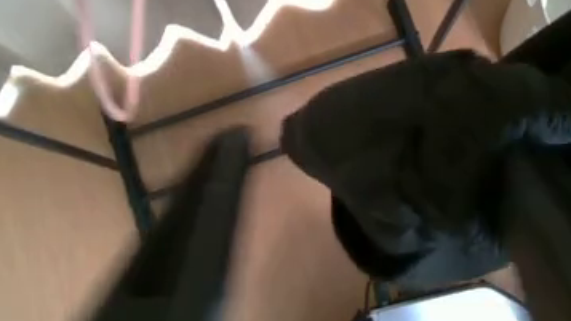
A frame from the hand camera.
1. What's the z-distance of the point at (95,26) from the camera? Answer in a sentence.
The estimated depth of the point at (95,26) from the camera is 1.08 meters.
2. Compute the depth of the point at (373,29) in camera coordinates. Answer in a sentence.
In this image, the depth of the point at (373,29) is roughly 1.31 meters.
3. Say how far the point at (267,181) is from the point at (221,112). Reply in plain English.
Straight-line distance, the point at (267,181) to the point at (221,112): 0.21 meters.
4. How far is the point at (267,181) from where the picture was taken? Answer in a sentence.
From where the picture was taken, the point at (267,181) is about 1.27 meters away.
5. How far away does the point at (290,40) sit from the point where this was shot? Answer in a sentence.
The z-distance from the camera to the point at (290,40) is 1.32 meters.
